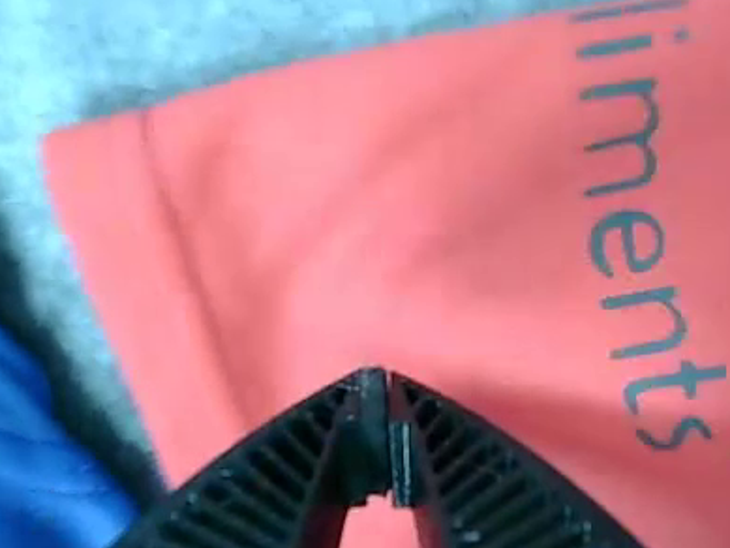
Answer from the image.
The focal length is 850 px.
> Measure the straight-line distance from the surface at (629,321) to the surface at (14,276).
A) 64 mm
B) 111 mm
B) 111 mm
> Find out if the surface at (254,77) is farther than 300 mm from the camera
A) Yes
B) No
B) No
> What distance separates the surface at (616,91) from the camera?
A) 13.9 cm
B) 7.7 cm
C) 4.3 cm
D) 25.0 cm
A) 13.9 cm
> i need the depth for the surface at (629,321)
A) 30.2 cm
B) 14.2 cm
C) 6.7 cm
B) 14.2 cm
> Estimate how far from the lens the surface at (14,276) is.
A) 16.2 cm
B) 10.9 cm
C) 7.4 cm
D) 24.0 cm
A) 16.2 cm
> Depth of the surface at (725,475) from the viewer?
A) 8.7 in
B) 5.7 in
B) 5.7 in
